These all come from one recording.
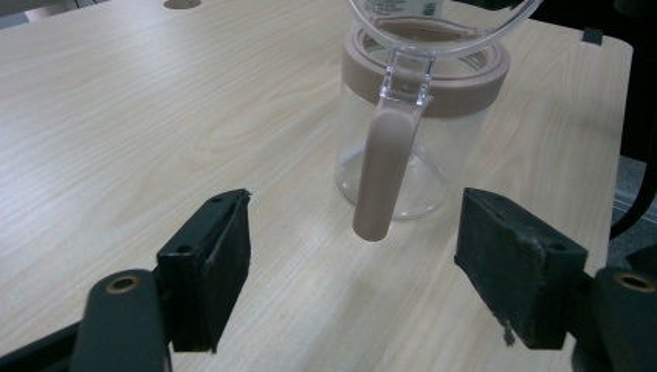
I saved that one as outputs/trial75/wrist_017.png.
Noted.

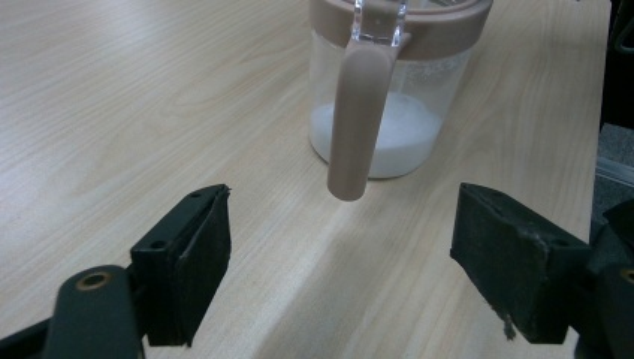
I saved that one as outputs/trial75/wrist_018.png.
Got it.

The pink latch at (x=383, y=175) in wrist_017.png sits 5.6 inches from the camera.
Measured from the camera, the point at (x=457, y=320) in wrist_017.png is 6.6 inches away.
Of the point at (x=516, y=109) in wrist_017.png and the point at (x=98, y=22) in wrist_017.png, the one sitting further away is the point at (x=98, y=22) in wrist_017.png.
